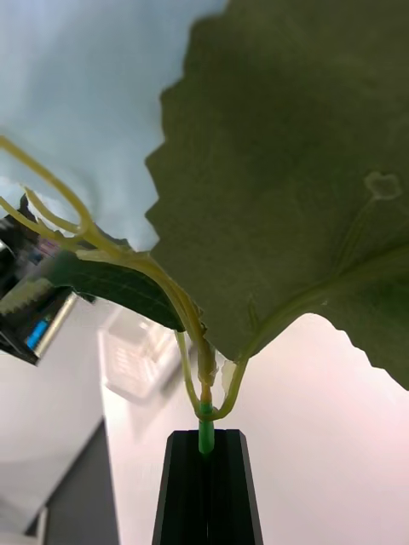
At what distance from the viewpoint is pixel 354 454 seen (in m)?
0.335

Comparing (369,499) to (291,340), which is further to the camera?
(291,340)

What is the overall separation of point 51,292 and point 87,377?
228.6 cm

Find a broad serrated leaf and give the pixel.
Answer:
(298,170)

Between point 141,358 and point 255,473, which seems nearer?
point 255,473

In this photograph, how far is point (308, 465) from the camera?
36.8 centimetres

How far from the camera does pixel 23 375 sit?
2319 mm

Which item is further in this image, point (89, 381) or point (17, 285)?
point (89, 381)

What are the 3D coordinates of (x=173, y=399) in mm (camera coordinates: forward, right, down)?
(658, -53, 248)

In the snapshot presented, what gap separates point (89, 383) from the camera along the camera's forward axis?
2.544 metres

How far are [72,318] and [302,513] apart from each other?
2.245m

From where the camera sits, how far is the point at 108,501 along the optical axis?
2.033m

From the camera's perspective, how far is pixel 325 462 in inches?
13.96

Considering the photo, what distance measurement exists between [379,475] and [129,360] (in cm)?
59.3

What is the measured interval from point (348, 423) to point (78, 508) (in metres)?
2.593

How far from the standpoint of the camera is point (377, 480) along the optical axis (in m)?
0.308

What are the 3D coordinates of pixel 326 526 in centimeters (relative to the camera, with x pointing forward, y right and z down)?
(32.1, 12.3, 24.6)

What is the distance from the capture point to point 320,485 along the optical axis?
345 millimetres
